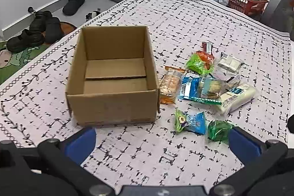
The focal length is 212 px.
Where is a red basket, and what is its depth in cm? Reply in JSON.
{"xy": [247, 1], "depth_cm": 74.1}
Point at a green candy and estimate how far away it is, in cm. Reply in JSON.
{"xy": [218, 129], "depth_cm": 35.8}
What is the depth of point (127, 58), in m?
0.500
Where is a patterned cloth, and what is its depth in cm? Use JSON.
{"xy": [193, 16], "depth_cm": 68.6}
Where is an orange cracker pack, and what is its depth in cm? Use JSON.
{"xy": [170, 86], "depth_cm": 43.5}
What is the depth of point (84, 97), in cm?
30.1
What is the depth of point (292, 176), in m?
0.059
